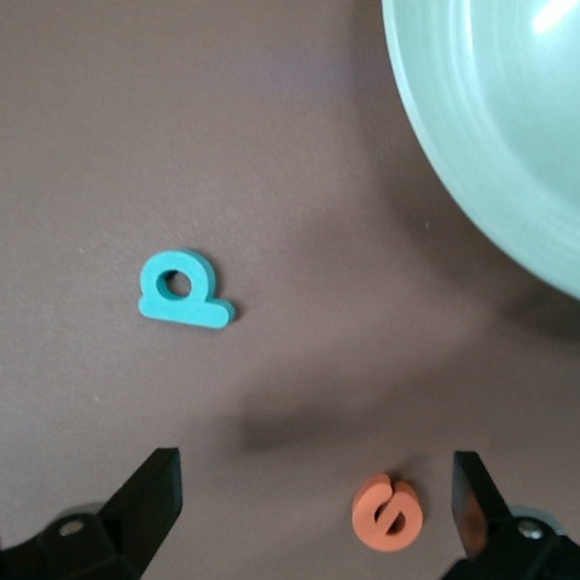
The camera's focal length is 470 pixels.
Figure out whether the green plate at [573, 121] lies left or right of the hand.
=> Looks like right.
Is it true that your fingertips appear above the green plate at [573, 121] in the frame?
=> No.
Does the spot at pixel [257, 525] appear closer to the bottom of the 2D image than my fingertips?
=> Yes.
